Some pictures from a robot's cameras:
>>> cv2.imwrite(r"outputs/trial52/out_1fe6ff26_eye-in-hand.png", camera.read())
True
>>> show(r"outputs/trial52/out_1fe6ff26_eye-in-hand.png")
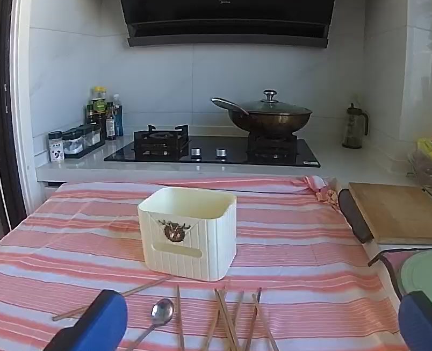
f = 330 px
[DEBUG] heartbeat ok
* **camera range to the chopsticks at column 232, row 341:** 41.6 cm
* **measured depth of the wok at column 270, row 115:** 109.1 cm
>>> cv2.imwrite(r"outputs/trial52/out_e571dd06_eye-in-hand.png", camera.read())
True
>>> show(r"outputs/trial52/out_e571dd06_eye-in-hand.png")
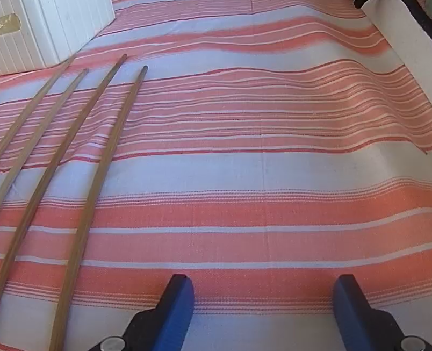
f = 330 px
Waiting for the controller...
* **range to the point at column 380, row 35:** 23.5 cm
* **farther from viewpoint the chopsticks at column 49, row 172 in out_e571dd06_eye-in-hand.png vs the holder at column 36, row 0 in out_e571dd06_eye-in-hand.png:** The holder
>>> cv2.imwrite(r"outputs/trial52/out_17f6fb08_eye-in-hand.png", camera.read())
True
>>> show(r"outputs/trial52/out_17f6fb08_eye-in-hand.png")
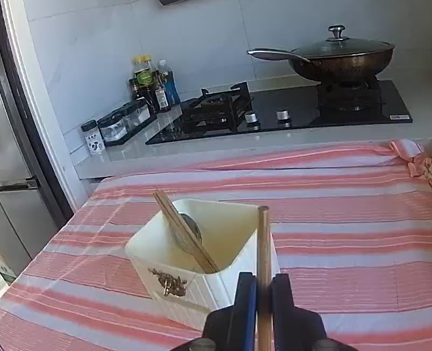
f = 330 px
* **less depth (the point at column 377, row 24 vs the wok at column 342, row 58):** The wok at column 342, row 58
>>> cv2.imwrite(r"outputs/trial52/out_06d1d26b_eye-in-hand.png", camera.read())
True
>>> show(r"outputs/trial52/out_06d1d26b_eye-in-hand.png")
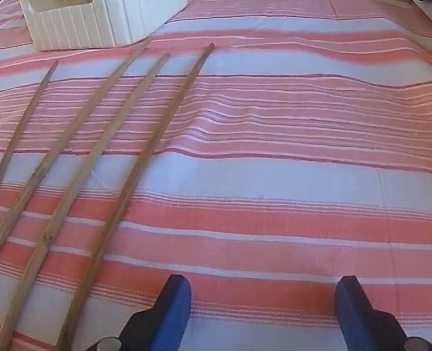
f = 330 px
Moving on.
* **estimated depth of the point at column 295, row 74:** 21.5 cm
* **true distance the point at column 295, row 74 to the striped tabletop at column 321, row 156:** 8.0 cm
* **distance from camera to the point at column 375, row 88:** 19.8 cm
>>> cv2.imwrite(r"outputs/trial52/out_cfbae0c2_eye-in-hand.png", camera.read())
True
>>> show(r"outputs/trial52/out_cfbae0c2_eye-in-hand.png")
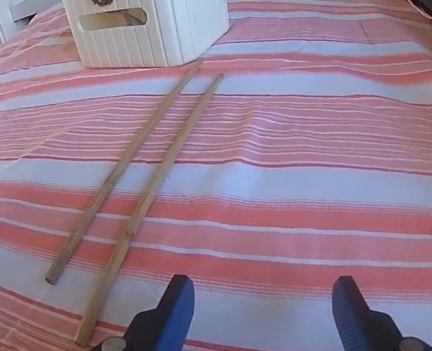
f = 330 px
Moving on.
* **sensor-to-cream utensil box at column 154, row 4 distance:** 26.8 cm
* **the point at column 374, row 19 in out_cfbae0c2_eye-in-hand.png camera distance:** 34.5 cm
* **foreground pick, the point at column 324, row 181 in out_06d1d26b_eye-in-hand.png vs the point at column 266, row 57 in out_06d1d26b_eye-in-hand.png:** The point at column 324, row 181 in out_06d1d26b_eye-in-hand.png
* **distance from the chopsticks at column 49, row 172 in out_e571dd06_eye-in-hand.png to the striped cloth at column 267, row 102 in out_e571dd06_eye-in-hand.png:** 13.7 cm
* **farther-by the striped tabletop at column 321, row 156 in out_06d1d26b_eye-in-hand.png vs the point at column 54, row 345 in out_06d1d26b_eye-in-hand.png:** 5.2 cm
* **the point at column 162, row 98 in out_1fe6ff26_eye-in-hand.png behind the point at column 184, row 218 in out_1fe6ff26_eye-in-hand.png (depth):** 99.0 cm
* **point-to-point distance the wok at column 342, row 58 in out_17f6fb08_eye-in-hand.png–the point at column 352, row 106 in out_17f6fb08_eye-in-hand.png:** 14.7 cm
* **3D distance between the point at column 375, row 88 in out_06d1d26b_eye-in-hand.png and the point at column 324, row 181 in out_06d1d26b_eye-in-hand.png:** 9.5 cm
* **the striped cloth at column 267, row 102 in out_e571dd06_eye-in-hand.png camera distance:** 19.4 cm
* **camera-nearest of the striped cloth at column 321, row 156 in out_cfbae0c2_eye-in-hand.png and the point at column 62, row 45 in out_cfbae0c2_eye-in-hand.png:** The striped cloth at column 321, row 156 in out_cfbae0c2_eye-in-hand.png
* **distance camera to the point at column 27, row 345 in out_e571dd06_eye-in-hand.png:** 11.0 cm
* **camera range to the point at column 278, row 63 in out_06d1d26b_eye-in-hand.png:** 22.7 cm
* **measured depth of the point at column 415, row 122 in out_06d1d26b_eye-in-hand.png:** 17.3 cm
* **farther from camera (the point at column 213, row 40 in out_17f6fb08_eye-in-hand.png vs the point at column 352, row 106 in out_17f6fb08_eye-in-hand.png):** The point at column 213, row 40 in out_17f6fb08_eye-in-hand.png
